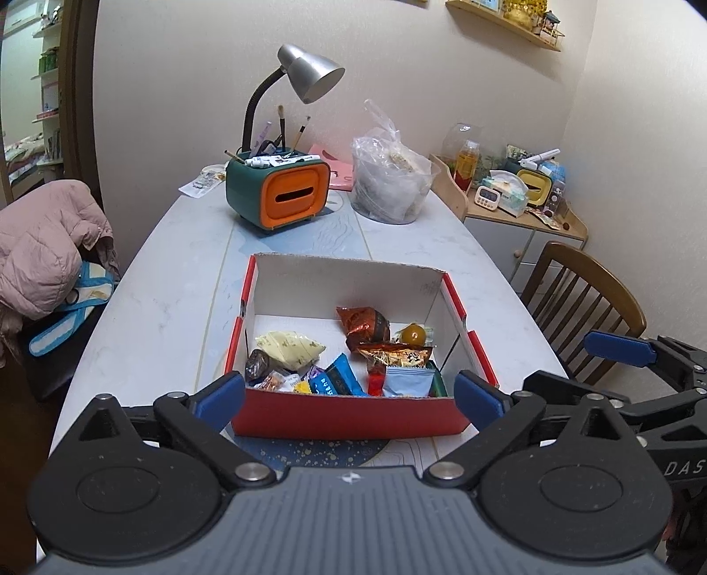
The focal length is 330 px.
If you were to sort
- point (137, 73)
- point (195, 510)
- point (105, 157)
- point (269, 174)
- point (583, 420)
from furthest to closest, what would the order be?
point (105, 157), point (137, 73), point (269, 174), point (583, 420), point (195, 510)

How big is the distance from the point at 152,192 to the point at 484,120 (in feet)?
4.122

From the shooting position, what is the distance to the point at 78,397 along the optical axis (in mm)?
305

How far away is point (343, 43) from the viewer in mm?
822

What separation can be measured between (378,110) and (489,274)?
1.650 feet

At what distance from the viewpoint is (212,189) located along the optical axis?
809 millimetres

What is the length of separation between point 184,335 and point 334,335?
0.220 meters

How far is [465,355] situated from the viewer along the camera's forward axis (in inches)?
15.14

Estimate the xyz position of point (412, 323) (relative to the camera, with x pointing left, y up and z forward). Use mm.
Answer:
(-93, -44, 487)

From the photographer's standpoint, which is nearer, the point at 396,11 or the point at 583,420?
the point at 583,420

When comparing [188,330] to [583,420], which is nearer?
[583,420]

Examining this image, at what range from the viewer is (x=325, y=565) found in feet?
0.122

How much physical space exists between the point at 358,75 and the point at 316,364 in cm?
92.7

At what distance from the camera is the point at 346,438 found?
1.157ft

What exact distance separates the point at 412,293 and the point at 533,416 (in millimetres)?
419

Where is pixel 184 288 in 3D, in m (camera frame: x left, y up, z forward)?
(0.276, 0.011, 0.504)

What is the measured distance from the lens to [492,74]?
91.6cm

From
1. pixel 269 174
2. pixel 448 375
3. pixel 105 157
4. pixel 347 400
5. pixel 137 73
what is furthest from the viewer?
pixel 105 157

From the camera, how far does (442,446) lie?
36.7cm

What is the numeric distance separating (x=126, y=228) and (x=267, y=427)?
3.921 feet

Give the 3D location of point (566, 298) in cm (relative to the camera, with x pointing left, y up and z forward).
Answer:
(-74.3, -1.3, 96.0)

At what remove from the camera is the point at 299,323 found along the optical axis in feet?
1.605
